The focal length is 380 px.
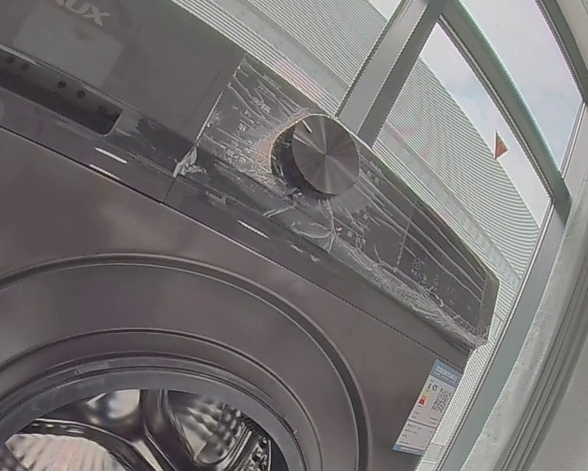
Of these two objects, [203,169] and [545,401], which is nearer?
[203,169]

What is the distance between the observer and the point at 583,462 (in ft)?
4.650

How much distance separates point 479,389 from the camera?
163.3 cm

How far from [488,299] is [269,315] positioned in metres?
0.277

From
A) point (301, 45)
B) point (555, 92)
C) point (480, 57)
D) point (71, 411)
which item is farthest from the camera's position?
point (555, 92)

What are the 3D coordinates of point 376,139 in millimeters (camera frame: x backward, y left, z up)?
(-1147, -240, 292)

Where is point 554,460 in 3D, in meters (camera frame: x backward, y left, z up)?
(-1.534, -1.455, -1.147)

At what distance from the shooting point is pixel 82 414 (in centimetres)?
45.4

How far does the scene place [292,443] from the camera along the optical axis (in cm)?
28.9

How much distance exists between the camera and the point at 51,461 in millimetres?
424

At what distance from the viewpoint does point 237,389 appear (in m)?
0.265

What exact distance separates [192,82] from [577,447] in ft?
7.666

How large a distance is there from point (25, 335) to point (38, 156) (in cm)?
10.6

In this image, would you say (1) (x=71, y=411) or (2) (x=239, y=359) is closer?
(2) (x=239, y=359)

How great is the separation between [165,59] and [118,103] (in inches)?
1.64

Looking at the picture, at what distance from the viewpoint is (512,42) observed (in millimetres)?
1517

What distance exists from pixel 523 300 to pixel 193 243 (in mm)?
1939

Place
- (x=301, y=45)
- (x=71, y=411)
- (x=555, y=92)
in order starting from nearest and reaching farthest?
(x=71, y=411) → (x=301, y=45) → (x=555, y=92)

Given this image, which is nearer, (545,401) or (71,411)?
(71,411)

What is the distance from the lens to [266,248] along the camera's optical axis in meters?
0.269

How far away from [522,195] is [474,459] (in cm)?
130.7

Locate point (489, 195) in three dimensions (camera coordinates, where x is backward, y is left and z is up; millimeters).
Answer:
(-1564, -838, 211)

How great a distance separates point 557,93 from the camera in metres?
1.765
